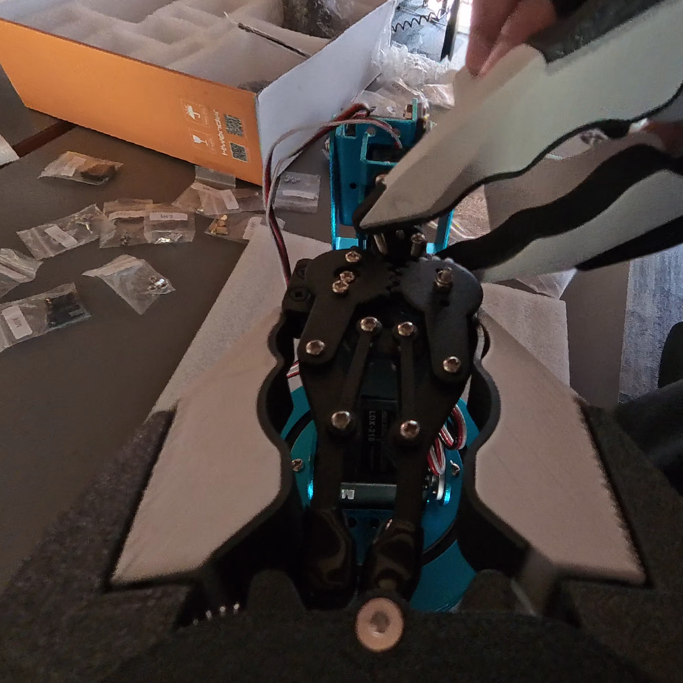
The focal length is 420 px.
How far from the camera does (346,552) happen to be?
0.266ft

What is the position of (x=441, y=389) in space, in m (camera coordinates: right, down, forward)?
(0.026, 0.012, 0.103)

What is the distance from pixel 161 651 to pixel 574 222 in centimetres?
14.8

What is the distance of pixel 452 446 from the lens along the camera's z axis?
7.15 inches

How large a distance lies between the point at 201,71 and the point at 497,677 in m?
0.514

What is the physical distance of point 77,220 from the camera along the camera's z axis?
39.6 cm

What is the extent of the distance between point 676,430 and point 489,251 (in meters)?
0.172

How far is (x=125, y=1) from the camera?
20.84 inches

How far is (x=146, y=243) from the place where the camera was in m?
0.384

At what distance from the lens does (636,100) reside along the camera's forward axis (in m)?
0.102

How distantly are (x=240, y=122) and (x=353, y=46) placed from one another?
0.205 m

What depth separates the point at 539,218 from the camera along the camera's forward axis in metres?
0.138

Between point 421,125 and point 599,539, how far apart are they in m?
0.161

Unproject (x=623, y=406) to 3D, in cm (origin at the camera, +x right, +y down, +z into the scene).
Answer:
(21.1, 4.9, 29.1)

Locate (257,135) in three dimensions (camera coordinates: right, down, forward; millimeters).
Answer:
(-69, -180, 389)

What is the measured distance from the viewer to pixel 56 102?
0.470 meters

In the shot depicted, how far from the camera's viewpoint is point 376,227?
0.129 meters
